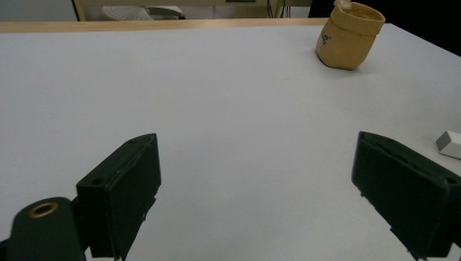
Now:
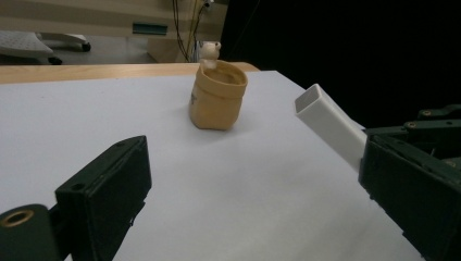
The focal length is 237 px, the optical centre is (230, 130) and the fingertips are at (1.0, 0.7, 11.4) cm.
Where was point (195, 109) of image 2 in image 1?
[327, 48]
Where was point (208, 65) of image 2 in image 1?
[344, 5]
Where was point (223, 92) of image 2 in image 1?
[361, 29]
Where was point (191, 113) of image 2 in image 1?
[321, 53]
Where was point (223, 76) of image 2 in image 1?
[362, 13]
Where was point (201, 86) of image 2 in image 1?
[338, 24]
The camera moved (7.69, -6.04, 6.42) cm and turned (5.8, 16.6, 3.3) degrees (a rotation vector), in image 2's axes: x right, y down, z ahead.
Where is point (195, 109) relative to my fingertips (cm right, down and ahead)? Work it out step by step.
Same point in image 1: (327, 48)
Lens distortion: small
Without the rotation = (327, 48) rotated by (-5.8, -16.6, -3.3) degrees = (248, 76)
Disparity in x = 248 - 195 = 53 px
Pixels from centre = 248 - 230 = 18 px
Depth = (focal length * move right - pixels from centre * move ahead) / disparity = (237 * 7.69 - 18 * 6.42) / 53 = (1822.53 - 115.56) / 53 = 1706.97 / 53 = 32.2 cm
Right of the camera = (x - centre x) * depth / focal length = (195 - 230) * 32.2 / 237 = -4.8 cm
Down from the camera = (y - centre y) * depth / focal length = (109 - 130) * 32.2 / 237 = -2.9 cm
From the fingertips = (right, down, depth) - fingertips = (-4.8, -2.9, 32.2) - (1.0, 0.7, 11.4) = (-5.8, -3.6, 20.8) cm
Between the fingers? no
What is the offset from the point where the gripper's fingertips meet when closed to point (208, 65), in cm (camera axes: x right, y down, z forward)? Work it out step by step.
Same point in image 1: (344, 5)
Lens distortion: small
Without the rotation = (344, 5) rotated by (-5.8, -16.6, -3.3) degrees = (259, 39)
Disparity in x = 259 - 208 = 51 px
Pixels from centre = 259 - 230 = 29 px
Depth = (focal length * move right - pixels from centre * move ahead) / disparity = (237 * 7.69 - 29 * 6.42) / 51 = (1822.53 - 186.18) / 51 = 1636.35 / 51 = 32.1 cm
Right of the camera = (x - centre x) * depth / focal length = (208 - 230) * 32.1 / 237 = -3.0 cm
Down from the camera = (y - centre y) * depth / focal length = (65 - 130) * 32.1 / 237 = -8.8 cm
From the fingertips = (right, down, depth) - fingertips = (-3.0, -8.8, 32.1) - (1.0, 0.7, 11.4) = (-4.0, -9.5, 20.7) cm
Between the fingers? no
